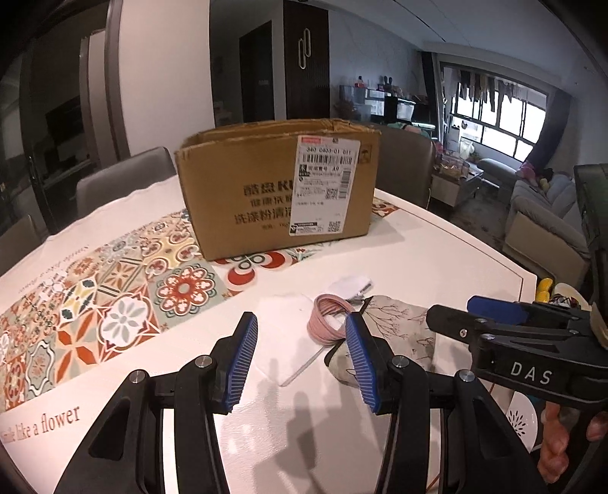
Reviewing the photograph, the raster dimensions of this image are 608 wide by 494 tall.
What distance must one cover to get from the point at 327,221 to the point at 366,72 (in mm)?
3618

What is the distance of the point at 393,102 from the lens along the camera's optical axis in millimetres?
2921

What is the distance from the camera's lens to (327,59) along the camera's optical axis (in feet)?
6.910

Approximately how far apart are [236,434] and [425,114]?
16.823ft

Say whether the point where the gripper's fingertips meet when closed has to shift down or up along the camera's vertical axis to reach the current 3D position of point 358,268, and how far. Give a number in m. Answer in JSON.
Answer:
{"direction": "up", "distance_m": 0.023}

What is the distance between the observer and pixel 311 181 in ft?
0.838

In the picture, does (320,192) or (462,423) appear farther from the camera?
(320,192)

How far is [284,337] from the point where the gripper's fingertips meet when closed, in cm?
8.3

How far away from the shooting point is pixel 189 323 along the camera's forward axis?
21.6cm

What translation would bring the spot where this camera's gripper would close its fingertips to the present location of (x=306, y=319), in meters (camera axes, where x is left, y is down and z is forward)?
(-0.005, 0.022, 0.083)

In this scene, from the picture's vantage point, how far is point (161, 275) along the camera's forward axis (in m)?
0.272

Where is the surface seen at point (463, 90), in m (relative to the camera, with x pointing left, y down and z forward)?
(-3.469, -3.589, 3.067)

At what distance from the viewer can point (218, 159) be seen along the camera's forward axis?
8.34 inches

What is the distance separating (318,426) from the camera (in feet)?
0.460

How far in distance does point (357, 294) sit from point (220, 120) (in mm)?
3913

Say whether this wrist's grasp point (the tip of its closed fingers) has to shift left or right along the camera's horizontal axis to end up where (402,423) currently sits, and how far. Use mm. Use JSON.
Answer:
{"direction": "right", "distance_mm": 29}

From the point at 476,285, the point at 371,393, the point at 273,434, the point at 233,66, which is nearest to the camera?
the point at 371,393

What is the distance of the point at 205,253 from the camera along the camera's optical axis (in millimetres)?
281

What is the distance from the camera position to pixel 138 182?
0.575 meters

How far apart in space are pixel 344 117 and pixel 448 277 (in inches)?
120.54

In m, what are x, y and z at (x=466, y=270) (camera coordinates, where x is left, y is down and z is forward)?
(-0.230, 0.016, 0.268)

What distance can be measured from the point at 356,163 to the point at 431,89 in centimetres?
492.8

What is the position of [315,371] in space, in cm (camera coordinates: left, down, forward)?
(-1.2, 9.3, 17.8)

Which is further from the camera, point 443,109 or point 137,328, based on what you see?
point 443,109

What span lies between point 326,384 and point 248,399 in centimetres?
6.4

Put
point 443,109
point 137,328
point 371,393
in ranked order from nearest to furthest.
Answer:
point 371,393
point 137,328
point 443,109

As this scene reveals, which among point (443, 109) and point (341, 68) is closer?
point (341, 68)
